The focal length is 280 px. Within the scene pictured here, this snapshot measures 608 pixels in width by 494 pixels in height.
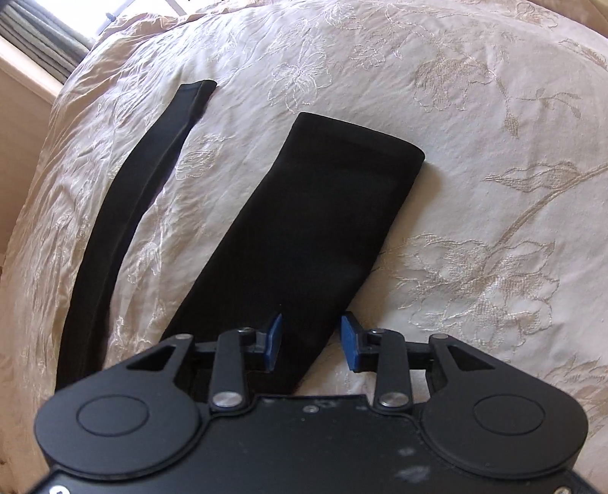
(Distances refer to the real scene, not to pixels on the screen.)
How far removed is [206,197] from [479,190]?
19.8 centimetres

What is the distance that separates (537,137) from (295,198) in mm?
151

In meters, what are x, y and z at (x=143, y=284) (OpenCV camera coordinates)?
(-0.151, 0.032, 0.220)

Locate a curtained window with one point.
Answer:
(38, 30)

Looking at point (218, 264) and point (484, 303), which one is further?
point (218, 264)

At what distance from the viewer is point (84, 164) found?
41.8 centimetres

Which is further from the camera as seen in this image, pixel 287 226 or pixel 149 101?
pixel 149 101

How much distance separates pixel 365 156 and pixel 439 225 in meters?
0.059

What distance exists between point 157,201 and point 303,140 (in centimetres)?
16.3

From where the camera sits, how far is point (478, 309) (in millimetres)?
112

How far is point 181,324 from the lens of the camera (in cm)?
18.8

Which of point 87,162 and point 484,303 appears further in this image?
point 87,162

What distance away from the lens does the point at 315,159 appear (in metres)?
0.174

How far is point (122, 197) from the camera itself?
0.907 ft

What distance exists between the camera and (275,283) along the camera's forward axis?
0.165 meters

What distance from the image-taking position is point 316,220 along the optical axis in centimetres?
16.4

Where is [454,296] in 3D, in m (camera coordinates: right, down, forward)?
(0.068, 0.023, 0.121)

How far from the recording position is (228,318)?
17.3 centimetres
